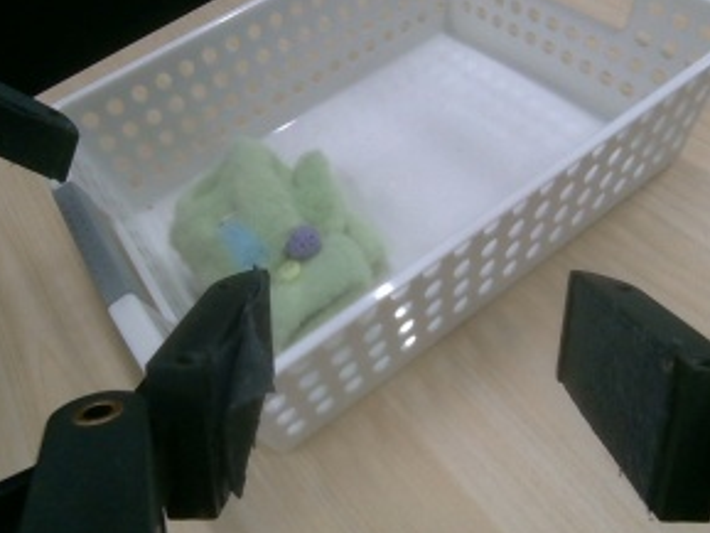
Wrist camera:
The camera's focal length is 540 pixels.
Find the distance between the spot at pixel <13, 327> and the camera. ~307 mm
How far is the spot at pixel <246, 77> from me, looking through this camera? ~329 mm
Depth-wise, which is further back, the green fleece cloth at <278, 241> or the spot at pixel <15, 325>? The spot at pixel <15, 325>
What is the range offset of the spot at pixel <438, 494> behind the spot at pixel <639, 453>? ~142 mm
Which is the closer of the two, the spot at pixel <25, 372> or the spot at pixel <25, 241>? The spot at pixel <25, 372>
